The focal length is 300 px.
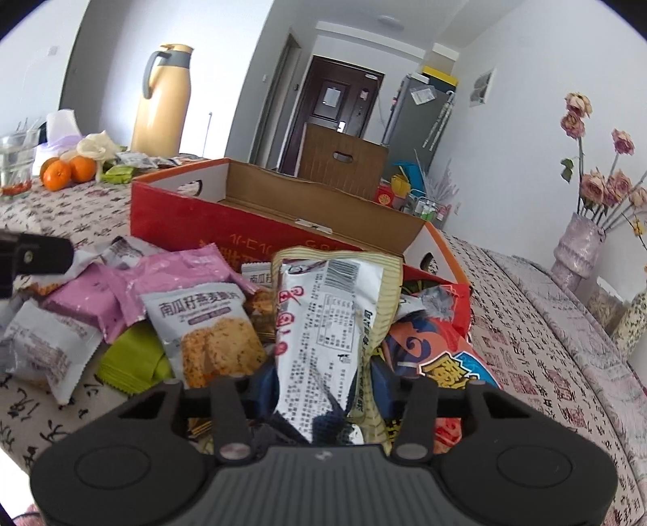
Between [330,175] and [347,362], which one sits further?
[330,175]

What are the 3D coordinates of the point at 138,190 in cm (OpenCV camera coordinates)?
(-17.2, -9.4, 22.8)

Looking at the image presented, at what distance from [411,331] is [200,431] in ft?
0.45

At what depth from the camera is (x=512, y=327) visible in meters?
0.37

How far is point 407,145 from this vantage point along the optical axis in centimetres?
277.6

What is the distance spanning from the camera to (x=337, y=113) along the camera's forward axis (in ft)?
13.60

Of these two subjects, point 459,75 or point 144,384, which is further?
point 459,75

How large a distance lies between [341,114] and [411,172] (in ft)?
7.78

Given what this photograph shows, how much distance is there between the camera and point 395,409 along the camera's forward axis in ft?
0.29

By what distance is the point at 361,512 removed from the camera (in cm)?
4.0

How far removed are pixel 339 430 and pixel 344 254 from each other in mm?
108

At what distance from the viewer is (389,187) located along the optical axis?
204.1 cm

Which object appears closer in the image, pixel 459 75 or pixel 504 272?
pixel 504 272

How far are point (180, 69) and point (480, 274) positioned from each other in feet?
2.74

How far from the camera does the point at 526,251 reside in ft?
3.40

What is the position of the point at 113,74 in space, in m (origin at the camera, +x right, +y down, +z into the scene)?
(-2.378, -2.452, 2.058)

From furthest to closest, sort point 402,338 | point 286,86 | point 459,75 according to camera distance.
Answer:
1. point 286,86
2. point 459,75
3. point 402,338

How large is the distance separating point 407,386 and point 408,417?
0.02 m

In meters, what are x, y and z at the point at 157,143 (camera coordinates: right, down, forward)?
(-0.409, -0.365, 0.588)

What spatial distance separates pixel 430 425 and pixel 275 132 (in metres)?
4.32

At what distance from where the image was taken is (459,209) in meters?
1.84

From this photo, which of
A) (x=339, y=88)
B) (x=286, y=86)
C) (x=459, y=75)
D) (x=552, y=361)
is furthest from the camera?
(x=339, y=88)

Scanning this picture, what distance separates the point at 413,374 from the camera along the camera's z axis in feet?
0.54
